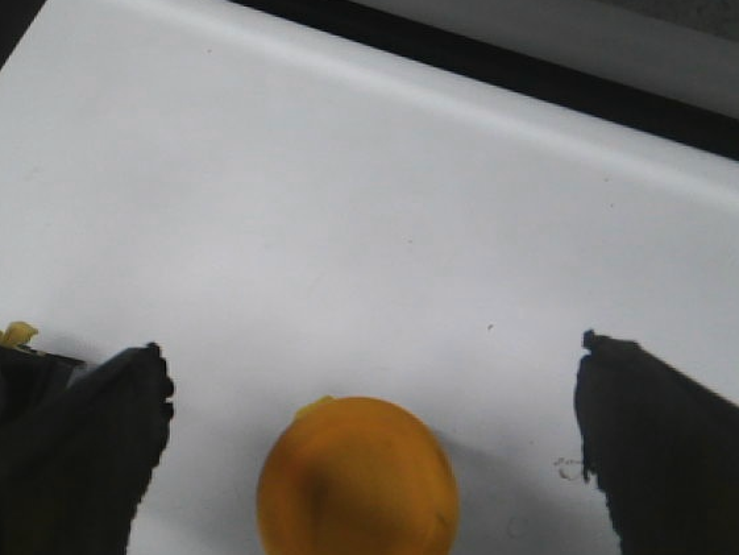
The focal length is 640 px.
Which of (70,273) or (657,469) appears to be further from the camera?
(70,273)

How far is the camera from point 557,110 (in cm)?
23.1

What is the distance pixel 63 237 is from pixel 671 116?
0.212 m

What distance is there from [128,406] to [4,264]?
14.2 centimetres

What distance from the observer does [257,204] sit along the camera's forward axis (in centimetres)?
22.0

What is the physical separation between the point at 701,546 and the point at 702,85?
0.559 ft

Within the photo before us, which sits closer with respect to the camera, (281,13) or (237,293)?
(237,293)

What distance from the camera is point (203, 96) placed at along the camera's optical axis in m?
0.233

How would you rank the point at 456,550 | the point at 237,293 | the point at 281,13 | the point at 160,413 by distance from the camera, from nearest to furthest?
the point at 160,413, the point at 456,550, the point at 237,293, the point at 281,13

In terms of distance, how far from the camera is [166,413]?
0.120 m

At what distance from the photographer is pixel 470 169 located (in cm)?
22.4

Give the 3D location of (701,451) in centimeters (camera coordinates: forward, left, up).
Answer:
(8.1, -4.1, -2.1)

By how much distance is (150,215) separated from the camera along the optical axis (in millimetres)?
219

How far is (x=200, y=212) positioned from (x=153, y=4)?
90mm

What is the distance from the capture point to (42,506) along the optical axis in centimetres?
7.5

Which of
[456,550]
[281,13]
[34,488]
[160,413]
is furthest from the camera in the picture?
[281,13]

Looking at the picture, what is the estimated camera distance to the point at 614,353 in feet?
0.353

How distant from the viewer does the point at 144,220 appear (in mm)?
218

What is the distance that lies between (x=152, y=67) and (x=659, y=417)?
212mm

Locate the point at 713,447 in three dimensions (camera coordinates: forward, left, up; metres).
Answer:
(0.079, -0.041, -0.020)

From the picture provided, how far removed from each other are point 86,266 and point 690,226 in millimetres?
201

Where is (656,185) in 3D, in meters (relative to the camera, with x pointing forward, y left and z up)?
(0.222, -0.099, 0.032)

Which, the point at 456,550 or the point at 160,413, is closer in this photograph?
the point at 160,413
